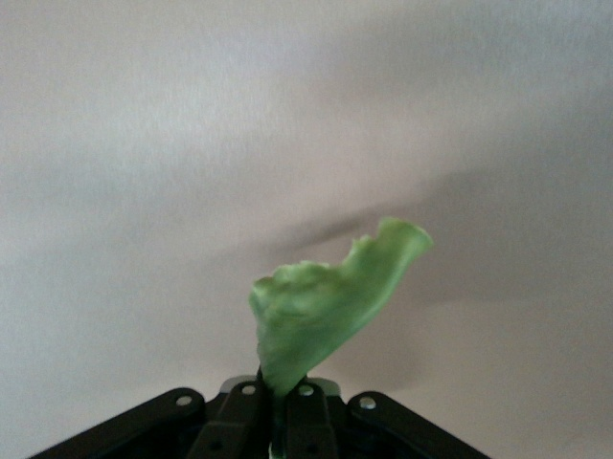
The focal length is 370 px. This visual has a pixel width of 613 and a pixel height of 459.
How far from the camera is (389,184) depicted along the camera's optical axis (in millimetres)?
174

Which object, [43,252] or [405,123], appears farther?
[43,252]

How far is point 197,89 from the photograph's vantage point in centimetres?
16.8

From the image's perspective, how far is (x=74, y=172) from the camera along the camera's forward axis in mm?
189

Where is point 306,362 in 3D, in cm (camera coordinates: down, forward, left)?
(4.3, 12.3, 0.1)

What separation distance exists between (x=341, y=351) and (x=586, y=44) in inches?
7.14

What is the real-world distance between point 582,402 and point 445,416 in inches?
2.92

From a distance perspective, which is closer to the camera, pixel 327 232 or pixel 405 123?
pixel 405 123

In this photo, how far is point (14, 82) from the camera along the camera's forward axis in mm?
176

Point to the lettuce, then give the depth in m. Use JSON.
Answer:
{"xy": [320, 312], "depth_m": 0.120}

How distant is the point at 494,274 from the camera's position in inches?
7.27

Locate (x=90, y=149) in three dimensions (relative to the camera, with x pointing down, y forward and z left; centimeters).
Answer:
(-4.2, 18.4, 10.9)

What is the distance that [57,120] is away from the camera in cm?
18.0

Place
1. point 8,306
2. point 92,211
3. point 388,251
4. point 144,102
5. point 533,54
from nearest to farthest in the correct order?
1. point 388,251
2. point 533,54
3. point 144,102
4. point 92,211
5. point 8,306

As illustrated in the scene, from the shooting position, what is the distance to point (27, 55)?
6.72 inches

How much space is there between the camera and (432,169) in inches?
6.68

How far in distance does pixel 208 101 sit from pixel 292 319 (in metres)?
0.109

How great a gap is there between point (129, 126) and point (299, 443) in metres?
0.159
